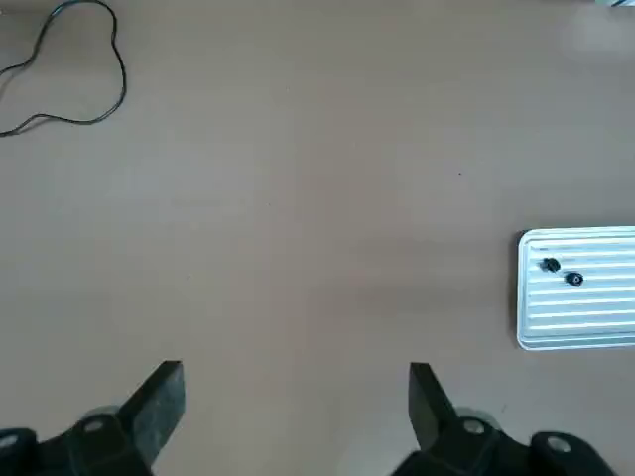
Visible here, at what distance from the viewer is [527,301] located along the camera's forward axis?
0.623m

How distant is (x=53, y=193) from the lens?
574mm

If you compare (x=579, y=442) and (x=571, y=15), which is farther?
(x=571, y=15)

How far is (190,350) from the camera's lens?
60.5cm

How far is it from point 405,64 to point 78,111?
0.495 m

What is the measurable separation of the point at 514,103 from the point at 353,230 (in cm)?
32.2

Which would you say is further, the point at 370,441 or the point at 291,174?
the point at 370,441

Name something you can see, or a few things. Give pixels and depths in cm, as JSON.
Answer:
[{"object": "tray", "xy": [575, 319], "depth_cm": 63.2}]

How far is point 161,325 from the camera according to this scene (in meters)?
0.599

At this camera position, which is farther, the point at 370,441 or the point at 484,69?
the point at 370,441

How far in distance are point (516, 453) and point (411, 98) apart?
575 mm

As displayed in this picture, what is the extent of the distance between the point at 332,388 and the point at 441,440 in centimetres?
56.4

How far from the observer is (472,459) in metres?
0.082

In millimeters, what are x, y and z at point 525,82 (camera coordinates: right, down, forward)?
(323, -252, 597)

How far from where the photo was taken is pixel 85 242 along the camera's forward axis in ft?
1.912

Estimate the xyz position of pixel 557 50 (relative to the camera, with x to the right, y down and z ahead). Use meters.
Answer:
(0.372, -0.303, 0.596)

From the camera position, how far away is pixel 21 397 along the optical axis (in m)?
0.597

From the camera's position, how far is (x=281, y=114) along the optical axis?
0.582m
